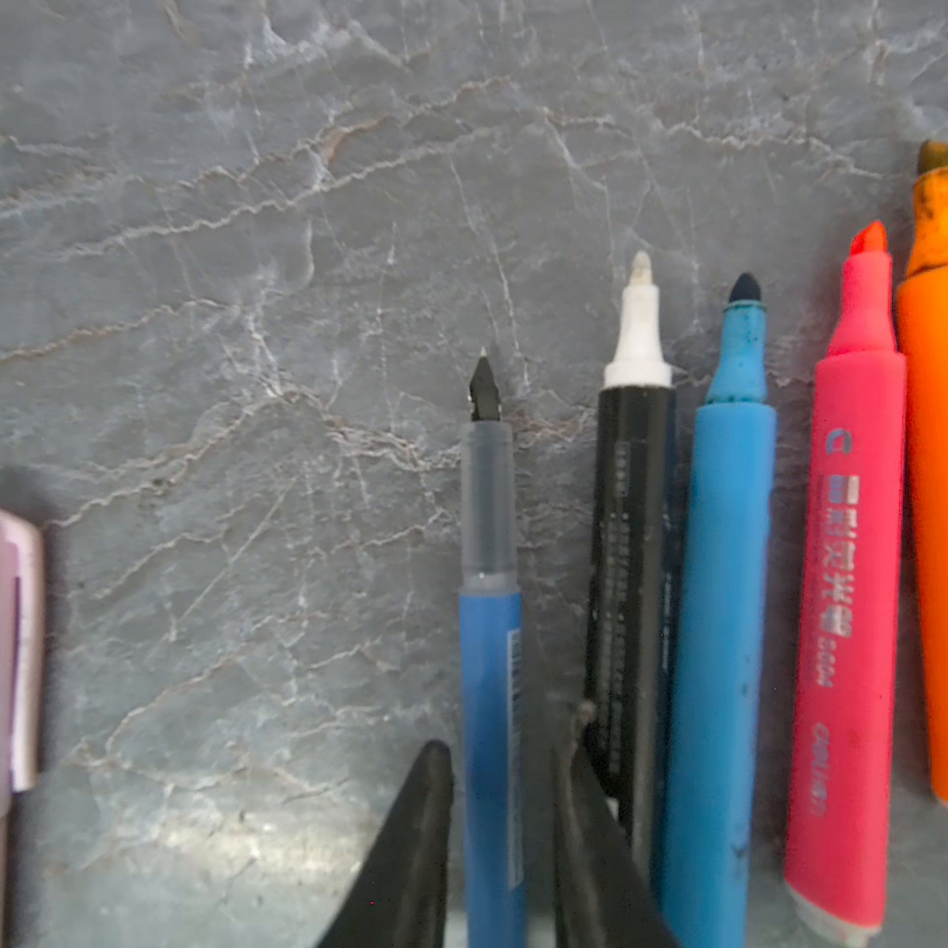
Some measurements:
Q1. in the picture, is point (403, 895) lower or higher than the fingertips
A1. lower

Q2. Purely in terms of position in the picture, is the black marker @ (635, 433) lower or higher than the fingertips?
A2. higher

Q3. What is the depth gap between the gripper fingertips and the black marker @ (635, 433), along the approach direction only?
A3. approximately 3.0 centimeters

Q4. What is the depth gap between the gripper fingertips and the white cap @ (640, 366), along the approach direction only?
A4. approximately 3.6 centimeters

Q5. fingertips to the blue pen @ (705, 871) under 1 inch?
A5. no

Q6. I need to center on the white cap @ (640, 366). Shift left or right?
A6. right

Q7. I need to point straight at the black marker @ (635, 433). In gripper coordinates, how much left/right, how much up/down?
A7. right 2.7 centimeters, up 4.7 centimeters

